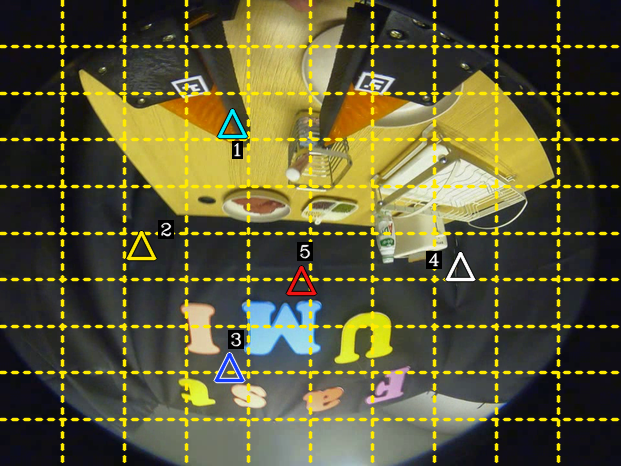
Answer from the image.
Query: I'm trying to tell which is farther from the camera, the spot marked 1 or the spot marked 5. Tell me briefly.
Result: Looks like the spot marked 5.
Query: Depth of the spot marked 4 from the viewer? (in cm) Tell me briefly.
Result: Estimated at 103.8cm.
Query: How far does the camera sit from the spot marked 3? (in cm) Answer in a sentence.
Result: It's roughly 75.3cm from the lens.
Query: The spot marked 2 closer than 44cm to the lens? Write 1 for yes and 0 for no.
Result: 0
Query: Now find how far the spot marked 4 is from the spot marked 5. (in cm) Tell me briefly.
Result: Looks like 96.3cm.
